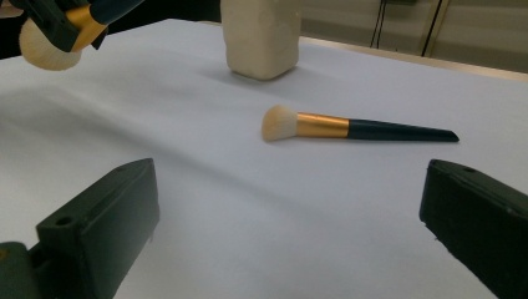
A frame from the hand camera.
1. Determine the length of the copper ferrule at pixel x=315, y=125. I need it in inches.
1.8in.
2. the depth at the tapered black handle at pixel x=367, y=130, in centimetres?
24.0cm.
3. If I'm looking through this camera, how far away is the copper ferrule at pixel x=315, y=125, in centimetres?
24.3cm.
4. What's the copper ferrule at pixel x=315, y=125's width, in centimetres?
1.9cm.
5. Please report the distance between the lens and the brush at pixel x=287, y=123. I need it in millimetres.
241mm.
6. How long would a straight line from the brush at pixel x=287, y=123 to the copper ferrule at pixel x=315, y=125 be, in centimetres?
2.6cm.
